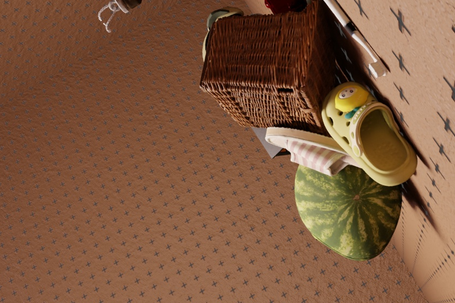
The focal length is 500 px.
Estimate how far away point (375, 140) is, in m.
0.693
